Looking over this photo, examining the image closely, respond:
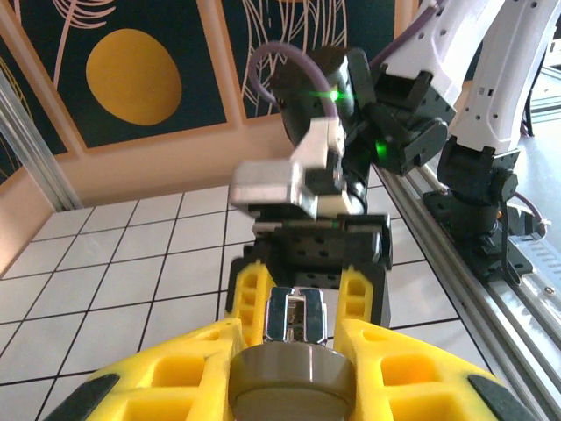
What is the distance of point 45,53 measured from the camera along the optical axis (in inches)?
25.02

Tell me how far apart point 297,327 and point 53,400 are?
0.464 meters

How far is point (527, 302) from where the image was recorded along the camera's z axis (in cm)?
41.5

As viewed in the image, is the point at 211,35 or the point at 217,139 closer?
the point at 211,35

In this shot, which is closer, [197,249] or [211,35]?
[197,249]

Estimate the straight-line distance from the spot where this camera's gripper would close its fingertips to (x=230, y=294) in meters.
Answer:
0.139

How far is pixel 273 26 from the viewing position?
2.078 feet

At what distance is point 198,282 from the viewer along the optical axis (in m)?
0.522

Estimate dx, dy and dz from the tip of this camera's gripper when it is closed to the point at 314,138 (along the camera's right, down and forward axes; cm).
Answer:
(1.8, -7.5, 9.5)

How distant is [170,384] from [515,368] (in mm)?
414

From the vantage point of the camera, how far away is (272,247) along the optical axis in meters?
0.239

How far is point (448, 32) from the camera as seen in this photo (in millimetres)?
282

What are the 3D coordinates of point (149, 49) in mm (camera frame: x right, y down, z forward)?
(-242, -305, 644)

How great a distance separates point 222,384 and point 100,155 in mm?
805

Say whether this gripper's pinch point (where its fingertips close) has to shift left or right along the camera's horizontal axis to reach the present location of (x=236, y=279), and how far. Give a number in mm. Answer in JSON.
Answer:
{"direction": "left", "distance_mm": 30}

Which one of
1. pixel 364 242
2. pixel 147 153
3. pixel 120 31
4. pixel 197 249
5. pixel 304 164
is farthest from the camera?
pixel 147 153

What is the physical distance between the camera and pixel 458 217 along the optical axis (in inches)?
19.44

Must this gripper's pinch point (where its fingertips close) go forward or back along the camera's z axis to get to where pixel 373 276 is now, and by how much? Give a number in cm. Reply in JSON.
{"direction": "forward", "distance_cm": 10.8}

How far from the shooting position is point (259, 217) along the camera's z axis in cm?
21.1

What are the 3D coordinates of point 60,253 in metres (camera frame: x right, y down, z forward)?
(-0.405, 0.075, 0.636)

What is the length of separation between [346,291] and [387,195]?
18.09 inches

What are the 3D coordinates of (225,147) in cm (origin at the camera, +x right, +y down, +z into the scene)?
(-11.7, -14.2, 76.2)

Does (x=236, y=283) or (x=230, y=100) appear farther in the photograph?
(x=230, y=100)

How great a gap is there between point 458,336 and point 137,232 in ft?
1.791

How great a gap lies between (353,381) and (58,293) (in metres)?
0.613

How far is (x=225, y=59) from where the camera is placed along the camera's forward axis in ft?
2.171

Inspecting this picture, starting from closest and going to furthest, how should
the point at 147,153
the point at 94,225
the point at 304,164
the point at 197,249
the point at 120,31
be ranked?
the point at 304,164
the point at 197,249
the point at 120,31
the point at 94,225
the point at 147,153
